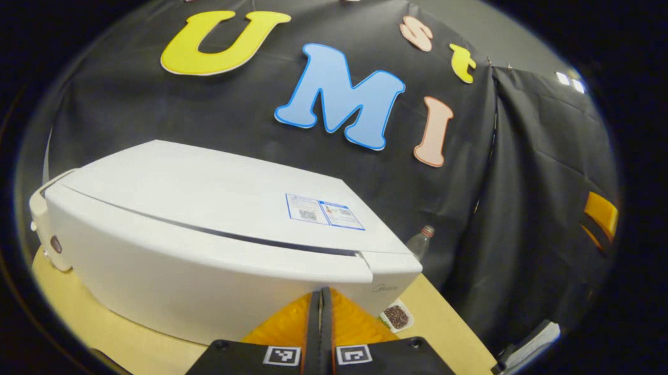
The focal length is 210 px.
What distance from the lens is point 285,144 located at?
0.554 meters

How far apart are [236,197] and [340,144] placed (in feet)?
1.515

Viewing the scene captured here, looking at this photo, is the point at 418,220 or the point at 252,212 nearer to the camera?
the point at 252,212

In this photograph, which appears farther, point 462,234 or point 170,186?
point 462,234

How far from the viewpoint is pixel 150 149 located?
0.766 feet

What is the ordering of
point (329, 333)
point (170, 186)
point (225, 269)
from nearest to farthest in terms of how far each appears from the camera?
point (329, 333) → point (225, 269) → point (170, 186)

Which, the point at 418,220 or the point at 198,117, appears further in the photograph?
the point at 418,220

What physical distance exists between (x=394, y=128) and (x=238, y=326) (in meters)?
0.712

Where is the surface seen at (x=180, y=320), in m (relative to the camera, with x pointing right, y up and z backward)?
(-0.160, -0.159, -0.120)

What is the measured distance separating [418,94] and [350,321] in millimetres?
789

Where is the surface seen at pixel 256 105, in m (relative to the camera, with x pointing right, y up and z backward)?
(-0.204, 0.258, -0.478)

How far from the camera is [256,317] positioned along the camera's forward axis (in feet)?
0.452

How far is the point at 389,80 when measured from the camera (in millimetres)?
578

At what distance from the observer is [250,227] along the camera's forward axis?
158 mm

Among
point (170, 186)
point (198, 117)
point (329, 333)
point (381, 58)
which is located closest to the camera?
point (329, 333)

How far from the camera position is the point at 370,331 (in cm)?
7.9

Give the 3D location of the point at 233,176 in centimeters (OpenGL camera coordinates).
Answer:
(-13.3, 1.8, -24.7)

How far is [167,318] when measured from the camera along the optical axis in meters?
0.114

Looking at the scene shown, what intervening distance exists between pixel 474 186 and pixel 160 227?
1049 mm

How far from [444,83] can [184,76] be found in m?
0.923

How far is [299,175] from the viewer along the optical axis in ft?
1.169

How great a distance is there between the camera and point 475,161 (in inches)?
30.65

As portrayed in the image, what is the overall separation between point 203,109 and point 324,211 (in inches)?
17.82
